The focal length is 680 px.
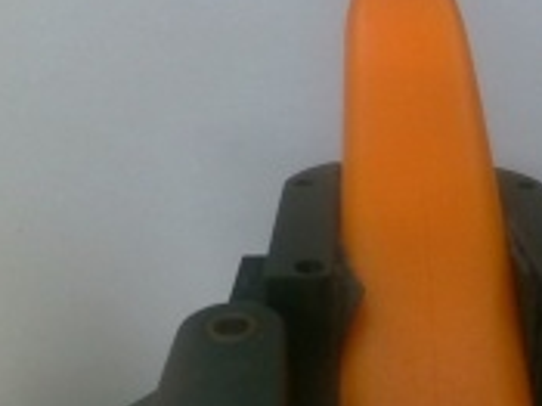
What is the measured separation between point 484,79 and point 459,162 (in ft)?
0.49

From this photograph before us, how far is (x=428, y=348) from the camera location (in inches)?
3.10

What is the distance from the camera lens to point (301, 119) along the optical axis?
23.3 cm

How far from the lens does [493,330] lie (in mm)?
79

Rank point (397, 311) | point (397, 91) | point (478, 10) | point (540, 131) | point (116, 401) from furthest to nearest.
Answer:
point (478, 10) → point (540, 131) → point (116, 401) → point (397, 91) → point (397, 311)

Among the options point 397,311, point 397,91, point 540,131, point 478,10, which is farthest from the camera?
point 478,10

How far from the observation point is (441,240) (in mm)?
87

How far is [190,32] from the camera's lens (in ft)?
0.91

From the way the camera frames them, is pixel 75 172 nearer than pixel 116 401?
No

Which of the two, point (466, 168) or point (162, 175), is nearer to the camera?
point (466, 168)

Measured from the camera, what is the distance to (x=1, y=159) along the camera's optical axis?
0.24m

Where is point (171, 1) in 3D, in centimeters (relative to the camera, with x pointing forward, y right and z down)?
(29.5, -4.2, -8.7)

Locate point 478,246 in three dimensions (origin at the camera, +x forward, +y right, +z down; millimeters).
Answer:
(86, 27, 6)

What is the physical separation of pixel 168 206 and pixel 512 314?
0.15m

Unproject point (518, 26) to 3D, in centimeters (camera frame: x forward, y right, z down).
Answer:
(24.6, 9.5, -6.8)

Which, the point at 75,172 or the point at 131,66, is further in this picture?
the point at 131,66

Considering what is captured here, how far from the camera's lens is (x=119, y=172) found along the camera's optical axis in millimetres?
231

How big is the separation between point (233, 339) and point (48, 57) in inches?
9.40

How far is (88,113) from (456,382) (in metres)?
0.21

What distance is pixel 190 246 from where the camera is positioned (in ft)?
0.67

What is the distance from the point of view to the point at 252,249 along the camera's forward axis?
0.20 m

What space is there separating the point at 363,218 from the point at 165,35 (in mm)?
207

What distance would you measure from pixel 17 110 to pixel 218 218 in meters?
0.10
